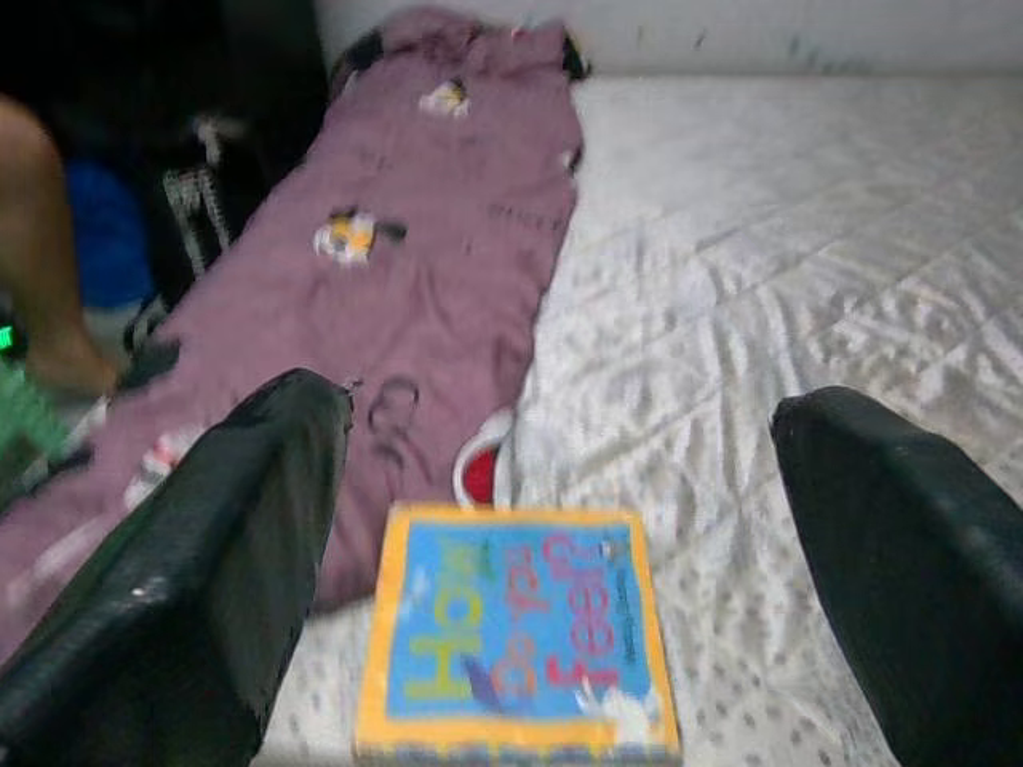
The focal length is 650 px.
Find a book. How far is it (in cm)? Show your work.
Pixel: (512, 631)
Endpoints: (370, 630), (662, 640)
Size in pixels = sqrt((662 - 370)^2 + (640 - 630)^2) = 292 px
Actual size: about 18.7 cm
Distance from the camera = focal length * actual size / size in pixels = 650 * 18.7 / 292 = 41.6 cm
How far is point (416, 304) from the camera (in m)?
0.68
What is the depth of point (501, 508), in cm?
49.4
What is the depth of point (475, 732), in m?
0.38
